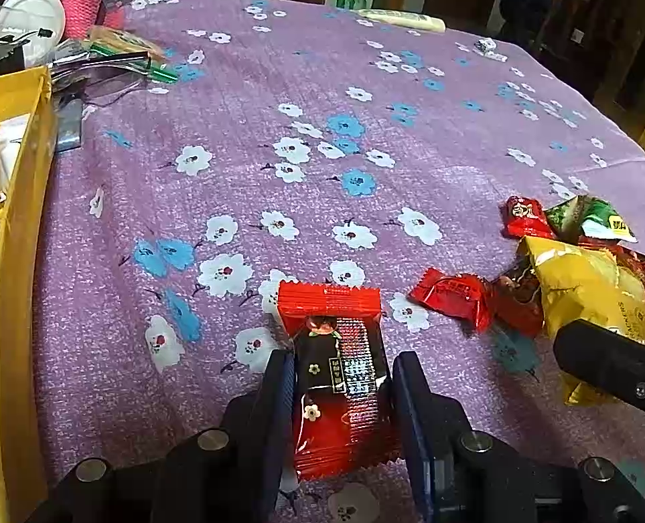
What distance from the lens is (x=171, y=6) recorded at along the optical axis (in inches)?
18.19

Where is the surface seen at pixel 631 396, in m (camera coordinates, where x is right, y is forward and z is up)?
(0.090, 0.091, -0.041)

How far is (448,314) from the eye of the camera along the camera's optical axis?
0.598 ft

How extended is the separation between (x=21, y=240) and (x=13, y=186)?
2.3cm

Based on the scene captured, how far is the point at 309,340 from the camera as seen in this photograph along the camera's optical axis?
0.124 m

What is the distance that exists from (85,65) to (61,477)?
0.957 feet

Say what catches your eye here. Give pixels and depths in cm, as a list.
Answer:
- yellow box (15, 261): 12.5 cm
- purple flowered tablecloth (280, 94): 31.2 cm

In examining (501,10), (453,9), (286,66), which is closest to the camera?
(286,66)

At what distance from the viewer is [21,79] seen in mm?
201

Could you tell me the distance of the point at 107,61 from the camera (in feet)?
0.871

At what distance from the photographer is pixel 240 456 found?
3.05 inches

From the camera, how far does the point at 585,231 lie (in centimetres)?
20.4

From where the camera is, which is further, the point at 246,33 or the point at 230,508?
the point at 246,33

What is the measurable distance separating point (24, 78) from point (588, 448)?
38.3 cm

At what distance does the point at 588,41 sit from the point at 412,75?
335.8 centimetres

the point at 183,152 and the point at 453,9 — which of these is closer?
the point at 183,152

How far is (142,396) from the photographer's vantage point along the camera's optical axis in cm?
13.4

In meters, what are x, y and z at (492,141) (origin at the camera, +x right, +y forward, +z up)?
(0.147, 0.324, 0.104)
